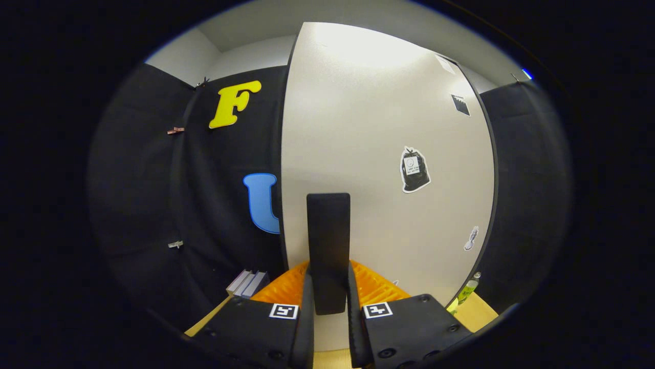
Question: What's the depth of the spot at pixel x=229, y=99 in this frame, in metres?
Answer: 0.685m.

Question: The spot at pixel x=211, y=250 is how far from the camera, in metres?
Answer: 0.654m.

Question: Could you check if the spot at pixel x=201, y=188 is closer to the camera than 0.4m? Reply YES or NO.
Answer: NO.

Question: distance camera the spot at pixel x=195, y=202
Give it in metres.
Answer: 0.650m.

